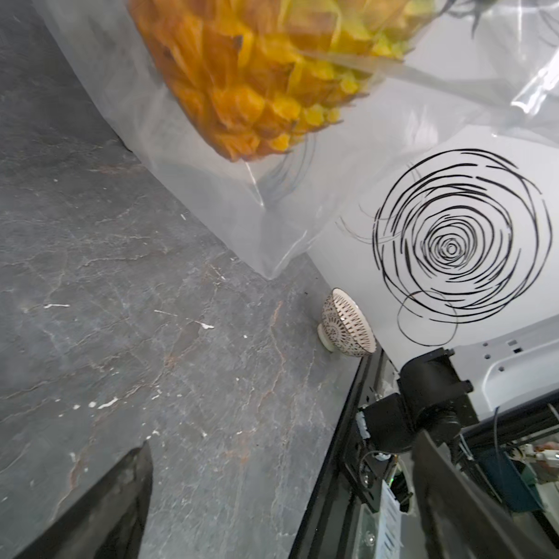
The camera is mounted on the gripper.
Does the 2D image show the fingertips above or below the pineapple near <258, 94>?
below
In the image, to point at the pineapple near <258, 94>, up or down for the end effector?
up
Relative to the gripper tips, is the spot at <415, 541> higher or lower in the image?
lower
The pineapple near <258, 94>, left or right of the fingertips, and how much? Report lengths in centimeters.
left 0.8cm
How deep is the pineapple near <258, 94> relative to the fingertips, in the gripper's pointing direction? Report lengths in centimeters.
8.2cm
